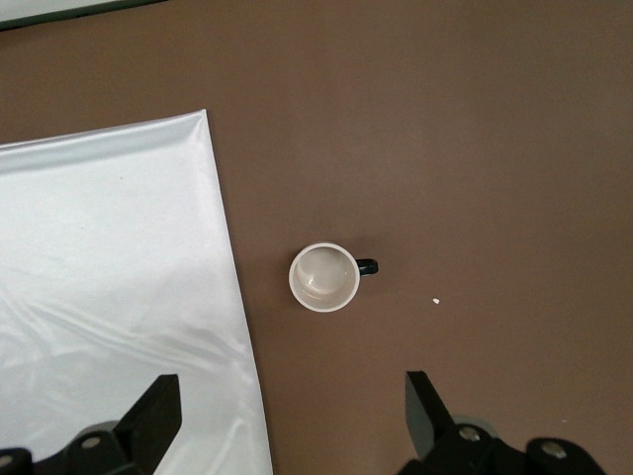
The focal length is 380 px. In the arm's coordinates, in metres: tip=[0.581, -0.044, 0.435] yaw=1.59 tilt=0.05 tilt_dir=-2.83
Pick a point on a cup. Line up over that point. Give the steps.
Cup: pixel (326, 274)
Going straight down, the gripper lands at: (313, 258)
Error right in the image ≈ 0.020 m
Error up in the image ≈ -0.026 m
Image right, in the arm's axes = (cos(yaw), sin(yaw)) = (cos(1.59), sin(1.59)) = (-0.019, 1.000)
Image up, in the arm's axes = (-sin(yaw), cos(yaw)) = (-1.000, -0.019)
Move = error right * image right + error up * image up = 0.020 * (-0.019, 1.000) + (-0.026) * (-1.000, -0.019) = (0.026, 0.020) m
New position = tip + move = (0.581, -0.044) + (0.026, 0.020) = (0.607, -0.024) m
Length of the move = sqrt(0.026^2 + 0.020^2) = 0.033 m
Lined up before the move (within 0.02 m)? 0.033 >= 0.02, so no
